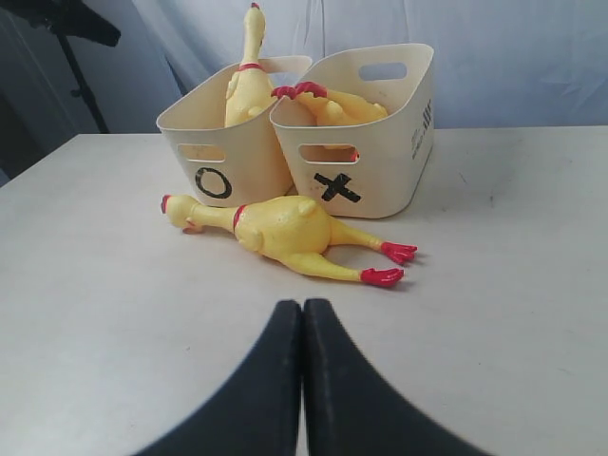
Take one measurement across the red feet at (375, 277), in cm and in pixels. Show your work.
True span ≈ 4.4 cm
Opposite edges: (361, 278), (402, 277)
Apparent span = √((402 - 361)² + (278 - 277)²) = 41 px
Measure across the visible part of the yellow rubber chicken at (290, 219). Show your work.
True span ≈ 8.2 cm
Opposite edges: (277, 260), (299, 196)
Apparent span = √((299 - 277)² + (260 - 196)²) = 68 px
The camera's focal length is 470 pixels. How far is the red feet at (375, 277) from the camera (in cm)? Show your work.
Distance = focal length · true span / apparent span = 470 · 4.4 / 41 = 50.4 cm
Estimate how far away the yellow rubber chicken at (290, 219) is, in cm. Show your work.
Distance = focal length · true span / apparent span = 470 · 8.2 / 68 = 56.7 cm
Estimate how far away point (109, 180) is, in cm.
90.5
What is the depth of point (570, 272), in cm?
46.8
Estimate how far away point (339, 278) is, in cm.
52.4
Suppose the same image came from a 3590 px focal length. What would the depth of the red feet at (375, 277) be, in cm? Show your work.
Distance = focal length · true span / apparent span = 3590 · 4.4 / 41 = 385.3 cm
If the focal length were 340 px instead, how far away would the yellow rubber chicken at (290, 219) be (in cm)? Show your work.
Distance = focal length · true span / apparent span = 340 · 8.2 / 68 = 41.0 cm
